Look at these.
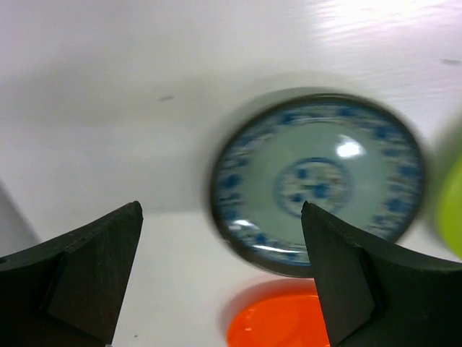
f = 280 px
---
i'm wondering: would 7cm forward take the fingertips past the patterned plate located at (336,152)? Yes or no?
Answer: Yes
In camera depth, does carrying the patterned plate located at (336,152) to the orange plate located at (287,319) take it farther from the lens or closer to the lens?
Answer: Farther
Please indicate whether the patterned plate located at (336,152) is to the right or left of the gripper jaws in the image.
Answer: Right
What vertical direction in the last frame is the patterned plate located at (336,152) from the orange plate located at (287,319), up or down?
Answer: Up
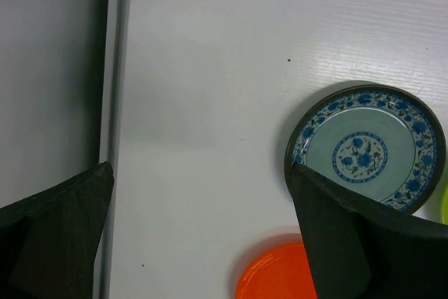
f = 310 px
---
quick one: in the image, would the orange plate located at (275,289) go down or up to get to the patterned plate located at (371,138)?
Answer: Up
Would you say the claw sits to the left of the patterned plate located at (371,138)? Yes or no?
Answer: Yes
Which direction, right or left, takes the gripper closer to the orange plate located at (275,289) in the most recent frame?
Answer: Right
